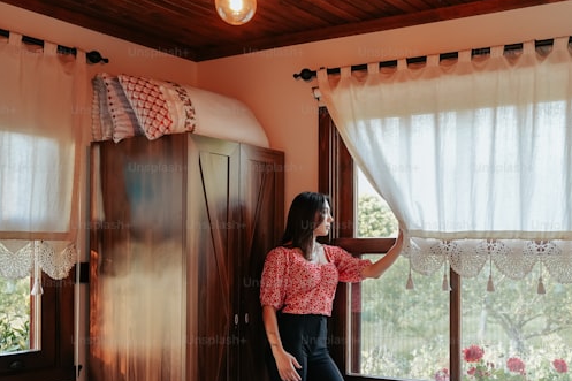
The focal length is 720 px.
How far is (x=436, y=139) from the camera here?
341cm

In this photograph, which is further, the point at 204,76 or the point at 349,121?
the point at 204,76

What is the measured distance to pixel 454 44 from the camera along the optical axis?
11.6ft

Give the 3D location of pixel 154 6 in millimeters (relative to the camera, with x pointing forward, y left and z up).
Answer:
(3701, 623, 890)

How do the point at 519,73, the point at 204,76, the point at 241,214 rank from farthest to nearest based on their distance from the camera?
the point at 204,76
the point at 241,214
the point at 519,73

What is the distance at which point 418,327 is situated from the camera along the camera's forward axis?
140 inches

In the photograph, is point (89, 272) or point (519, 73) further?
point (89, 272)

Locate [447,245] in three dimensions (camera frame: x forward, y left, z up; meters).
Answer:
(3.36, -0.77, -0.26)

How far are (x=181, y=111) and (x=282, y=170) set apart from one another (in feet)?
2.34

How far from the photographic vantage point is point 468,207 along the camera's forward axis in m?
3.29

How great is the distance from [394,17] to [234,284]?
1.59 metres

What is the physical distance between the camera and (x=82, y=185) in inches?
151

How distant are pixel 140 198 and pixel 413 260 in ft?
4.51

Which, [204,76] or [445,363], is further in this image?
[204,76]

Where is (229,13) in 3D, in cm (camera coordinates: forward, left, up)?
(235, 17, 55)

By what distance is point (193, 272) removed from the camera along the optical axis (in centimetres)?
349

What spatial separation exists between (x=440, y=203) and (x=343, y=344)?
976 mm

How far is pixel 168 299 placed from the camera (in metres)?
3.52

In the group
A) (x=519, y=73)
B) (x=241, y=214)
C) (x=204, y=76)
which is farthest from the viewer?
(x=204, y=76)

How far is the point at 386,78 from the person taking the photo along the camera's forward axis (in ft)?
11.9

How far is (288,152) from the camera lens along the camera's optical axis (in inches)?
161

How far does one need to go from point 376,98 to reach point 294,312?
115cm

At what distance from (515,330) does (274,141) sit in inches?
68.4
